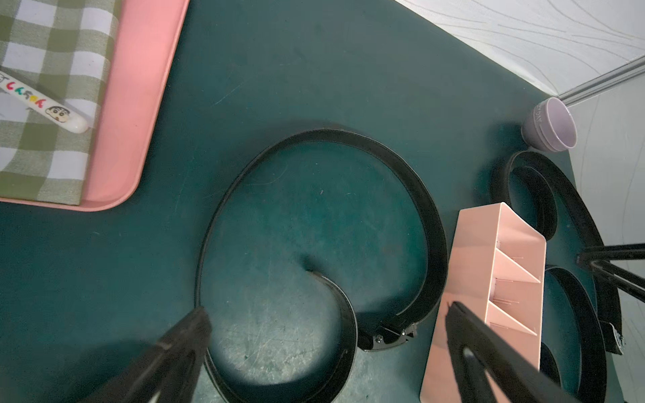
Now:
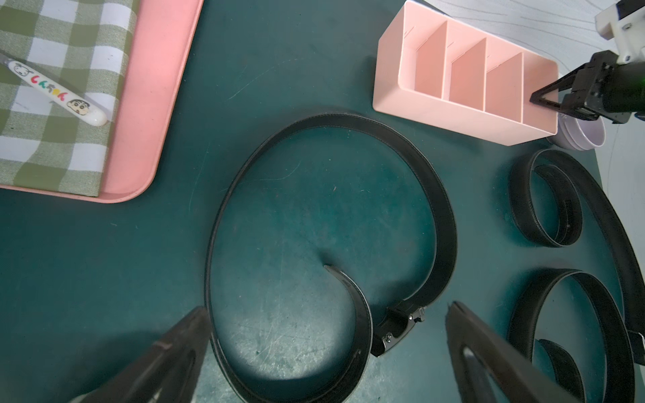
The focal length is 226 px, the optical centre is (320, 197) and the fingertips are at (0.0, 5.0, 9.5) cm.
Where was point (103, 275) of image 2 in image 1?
[85, 285]
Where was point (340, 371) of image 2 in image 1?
[328, 371]
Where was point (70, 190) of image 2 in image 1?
[50, 199]
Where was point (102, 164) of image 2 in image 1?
[83, 172]
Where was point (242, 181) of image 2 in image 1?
[235, 190]
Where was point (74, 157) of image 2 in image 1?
[53, 164]
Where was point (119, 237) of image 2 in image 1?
[102, 246]
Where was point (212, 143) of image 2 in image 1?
[197, 149]
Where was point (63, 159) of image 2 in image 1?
[42, 167]
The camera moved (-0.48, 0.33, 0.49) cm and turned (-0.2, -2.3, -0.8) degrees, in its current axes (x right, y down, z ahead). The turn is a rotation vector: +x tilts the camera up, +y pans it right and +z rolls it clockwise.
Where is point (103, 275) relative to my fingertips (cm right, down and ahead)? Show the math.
Same point in image 1: (85, 285)
Lens distortion: small
Corrected for the turn = (85, 285) rotated by (0.2, 2.3, 0.8) degrees = (102, 278)
Disparity in y = 278 - 275 = 3 px, too small to triangulate
Depth ≈ 20.1 cm
Right of the camera ≈ -19.4 cm
Down from the camera ≈ 6.6 cm
From the fingertips = (right, down, depth) - fingertips = (-19.4, 6.6, 20.1) - (0.0, 5.0, 9.5) = (-19.4, 1.6, 10.6) cm
Between the fingers? no
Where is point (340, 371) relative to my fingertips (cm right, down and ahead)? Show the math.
Same point in image 1: (328, 371)
Lens distortion: small
Corrected for the turn = (328, 371) rotated by (0.2, 2.3, 0.8) degrees = (335, 370)
Disparity in x = 335 - 340 = -5 px, too small to triangulate
Depth ≈ 25.8 cm
Right of the camera ≈ 2.3 cm
Down from the camera ≈ 18.7 cm
From the fingertips = (right, down, depth) - fingertips = (2.3, 18.7, 25.8) - (0.0, 5.0, 9.5) = (2.3, 13.7, 16.3) cm
Between the fingers? no
